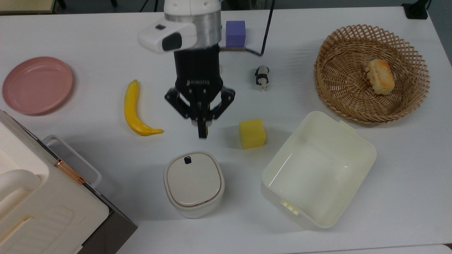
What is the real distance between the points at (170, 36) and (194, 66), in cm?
6.6
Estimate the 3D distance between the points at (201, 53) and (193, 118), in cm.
13.2
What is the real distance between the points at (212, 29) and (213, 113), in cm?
15.3
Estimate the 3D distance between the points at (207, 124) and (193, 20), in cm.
19.7
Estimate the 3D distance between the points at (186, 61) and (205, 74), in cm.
3.6
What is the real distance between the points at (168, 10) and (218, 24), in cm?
7.5
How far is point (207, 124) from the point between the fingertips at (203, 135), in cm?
3.2
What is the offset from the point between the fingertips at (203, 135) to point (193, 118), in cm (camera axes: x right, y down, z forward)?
-1.6, -3.2, -3.1
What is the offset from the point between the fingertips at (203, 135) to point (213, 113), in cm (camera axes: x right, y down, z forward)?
2.1, -4.0, -4.2
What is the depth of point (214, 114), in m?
0.56
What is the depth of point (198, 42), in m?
0.47
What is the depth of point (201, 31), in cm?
46.3
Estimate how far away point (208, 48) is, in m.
0.52
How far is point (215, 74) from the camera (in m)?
0.52
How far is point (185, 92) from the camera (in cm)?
55.1
